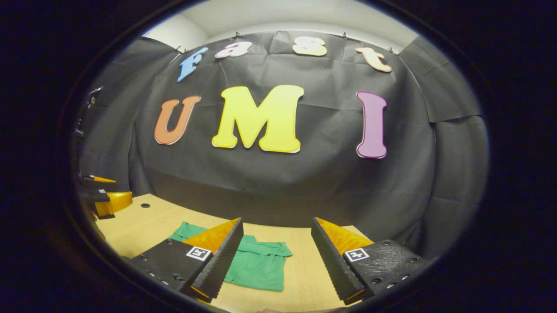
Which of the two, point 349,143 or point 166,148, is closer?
point 349,143

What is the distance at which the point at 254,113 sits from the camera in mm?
516

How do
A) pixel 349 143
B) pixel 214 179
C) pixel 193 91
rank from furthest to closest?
pixel 193 91 > pixel 214 179 > pixel 349 143

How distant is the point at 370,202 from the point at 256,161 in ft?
1.686

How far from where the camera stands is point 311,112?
0.494 metres

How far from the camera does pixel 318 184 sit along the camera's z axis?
19.02 inches

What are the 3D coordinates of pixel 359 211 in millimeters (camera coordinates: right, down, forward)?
(348, 255, 496)

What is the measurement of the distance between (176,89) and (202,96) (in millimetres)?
293

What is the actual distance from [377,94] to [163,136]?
42.74 inches

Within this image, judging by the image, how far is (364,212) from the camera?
49.0cm

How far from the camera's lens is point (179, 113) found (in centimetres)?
54.3

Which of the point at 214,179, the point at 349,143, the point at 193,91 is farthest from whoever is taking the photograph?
the point at 193,91

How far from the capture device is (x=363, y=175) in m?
0.467

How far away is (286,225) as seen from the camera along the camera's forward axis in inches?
21.00

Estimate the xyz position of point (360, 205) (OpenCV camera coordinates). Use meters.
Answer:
(0.340, 0.216, 0.489)

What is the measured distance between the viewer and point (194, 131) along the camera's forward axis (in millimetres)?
529

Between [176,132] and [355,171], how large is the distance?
81.8 centimetres

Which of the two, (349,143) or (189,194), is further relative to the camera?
(189,194)

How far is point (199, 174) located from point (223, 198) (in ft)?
0.493

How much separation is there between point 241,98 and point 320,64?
44.3 centimetres

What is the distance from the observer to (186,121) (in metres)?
0.533

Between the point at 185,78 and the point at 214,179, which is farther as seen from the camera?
the point at 185,78

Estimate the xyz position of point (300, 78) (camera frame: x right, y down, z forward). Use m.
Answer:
(0.093, -0.416, 0.517)
